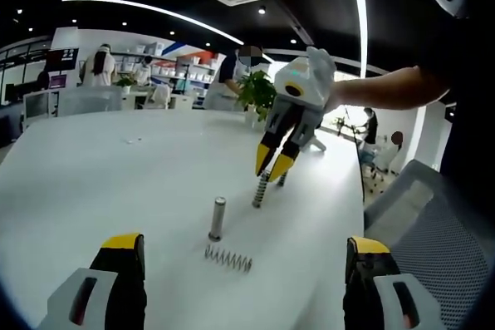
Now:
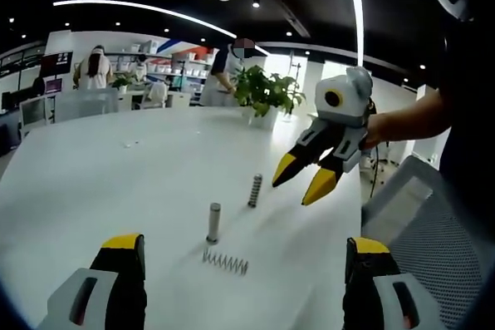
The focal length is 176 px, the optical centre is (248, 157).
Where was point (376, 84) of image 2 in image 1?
hidden
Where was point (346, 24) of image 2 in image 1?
[350, 33]
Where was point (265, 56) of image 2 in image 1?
[269, 63]
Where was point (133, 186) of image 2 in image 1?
[135, 181]
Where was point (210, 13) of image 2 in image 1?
[216, 18]
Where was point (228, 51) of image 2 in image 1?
[236, 59]
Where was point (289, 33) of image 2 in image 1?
[293, 41]
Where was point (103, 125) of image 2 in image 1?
[106, 121]
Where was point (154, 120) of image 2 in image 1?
[157, 120]
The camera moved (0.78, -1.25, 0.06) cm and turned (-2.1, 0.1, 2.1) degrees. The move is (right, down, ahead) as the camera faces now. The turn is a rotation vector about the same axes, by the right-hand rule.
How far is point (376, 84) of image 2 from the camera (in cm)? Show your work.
Match in image 1: hidden, so can't triangulate
Depth by eye ~ 344.4 cm
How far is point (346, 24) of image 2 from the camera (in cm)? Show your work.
Match in image 1: (350, 33)
Lens distortion: too large to triangulate
Depth by eye ~ 249.8 cm
